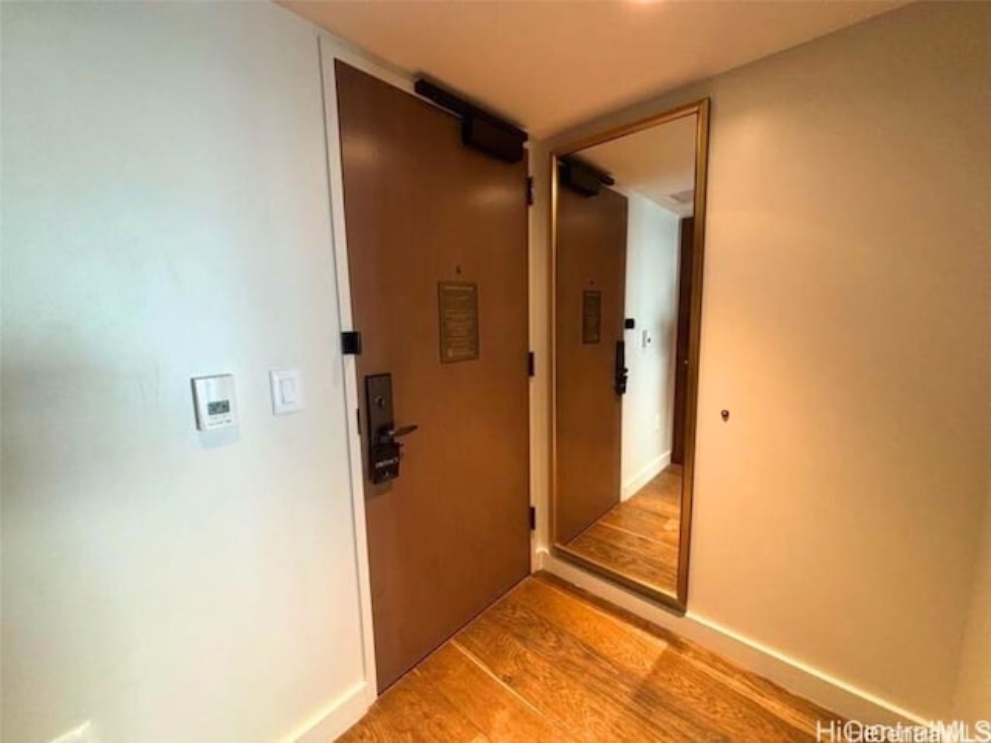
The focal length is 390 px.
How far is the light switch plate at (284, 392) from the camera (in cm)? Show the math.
Edges: (287, 369), (287, 414)
True size ≈ 13.0 cm
Size in pixels = 414 − 369 = 45 px
Distance = focal length × true size ÷ size in pixels = 390 × 13.0 ÷ 45 = 112.7 cm
